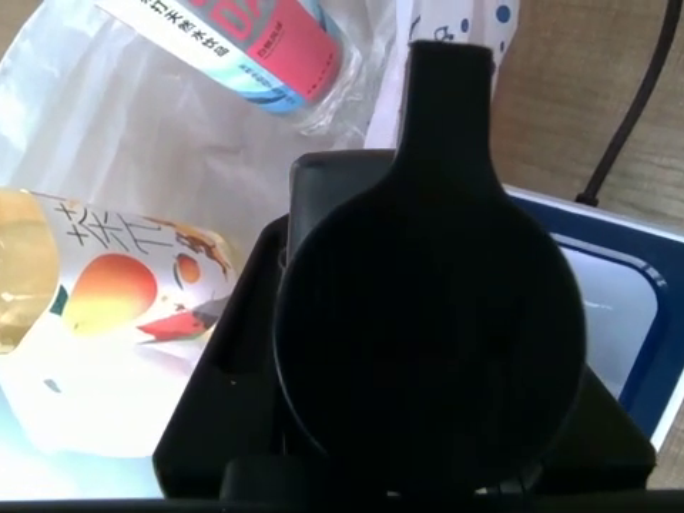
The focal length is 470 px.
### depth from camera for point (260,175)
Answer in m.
0.294 m

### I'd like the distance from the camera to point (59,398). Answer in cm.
22.8 cm

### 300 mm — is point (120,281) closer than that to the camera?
yes

